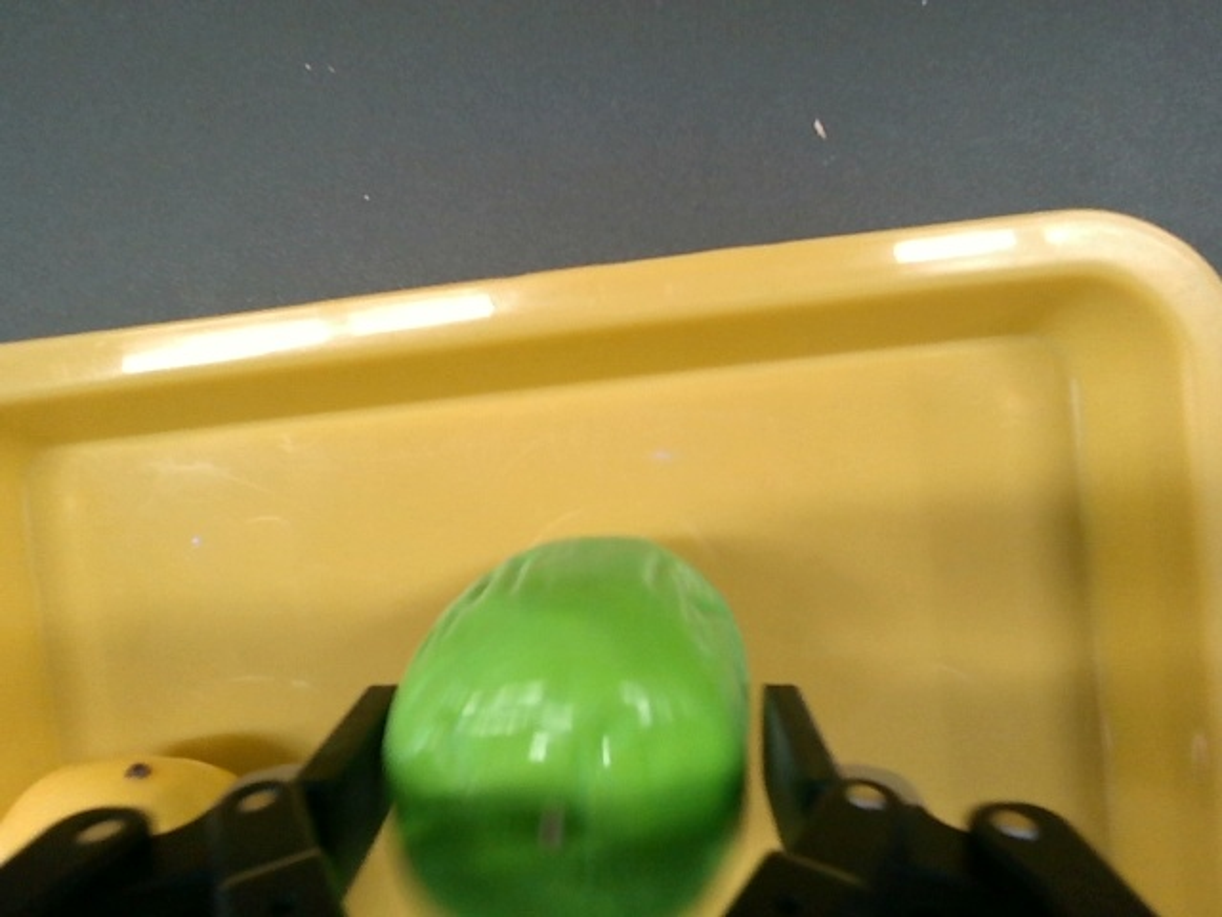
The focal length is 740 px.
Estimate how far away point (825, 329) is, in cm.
18.2
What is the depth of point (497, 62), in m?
0.190
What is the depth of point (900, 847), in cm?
10.0
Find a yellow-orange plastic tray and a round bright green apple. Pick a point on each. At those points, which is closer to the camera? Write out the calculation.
Yellow-orange plastic tray: at (930, 447), depth ≈ 18.6 cm
Round bright green apple: at (566, 749), depth ≈ 11.7 cm
Comparison: 11.7 < 18.6
Closer: round bright green apple
